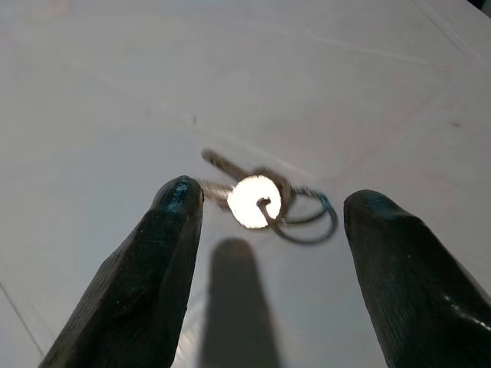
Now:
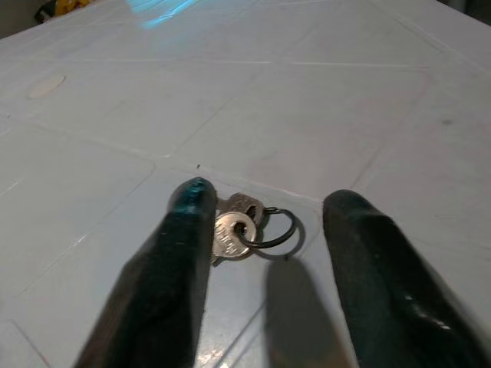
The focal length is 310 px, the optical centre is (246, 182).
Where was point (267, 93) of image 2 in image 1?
[279, 63]
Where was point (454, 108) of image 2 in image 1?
[465, 113]
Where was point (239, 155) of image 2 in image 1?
[239, 118]
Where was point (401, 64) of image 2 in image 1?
[421, 60]
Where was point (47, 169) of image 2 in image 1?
[34, 95]
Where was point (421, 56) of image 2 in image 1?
[443, 56]
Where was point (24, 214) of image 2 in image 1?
[2, 136]
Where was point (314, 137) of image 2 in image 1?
[319, 115]
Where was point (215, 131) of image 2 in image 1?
[218, 90]
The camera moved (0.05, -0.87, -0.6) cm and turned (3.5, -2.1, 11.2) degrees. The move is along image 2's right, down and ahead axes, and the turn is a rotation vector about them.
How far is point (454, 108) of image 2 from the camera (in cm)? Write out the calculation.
In image 1: (465, 113)
Lens distortion: small
Without the rotation = (465, 113) rotated by (-3.5, 2.1, -11.2) degrees = (463, 88)
Disparity in y = 88 - 108 = -20 px
Pixels from centre = 88 - 182 = -94 px
Depth = (focal length * move down - pixels from centre * move ahead) / disparity = (310 * (-0.87) - (-94) * (-0.6)) / (-20) = (-269.7 - 56.4) / (-20) = -326.1 / (-20) = 16.3 cm
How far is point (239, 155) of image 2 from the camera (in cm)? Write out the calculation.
In image 1: (239, 118)
Lens distortion: small
Without the rotation = (239, 118) rotated by (-3.5, 2.1, -11.2) degrees = (240, 139)
Disparity in y = 139 - 155 = -16 px
Pixels from centre = 139 - 182 = -43 px
Depth = (focal length * move down - pixels from centre * move ahead) / disparity = (310 * (-0.87) - (-43) * (-0.6)) / (-16) = (-269.7 - 25.8) / (-16) = -295.5 / (-16) = 18.5 cm
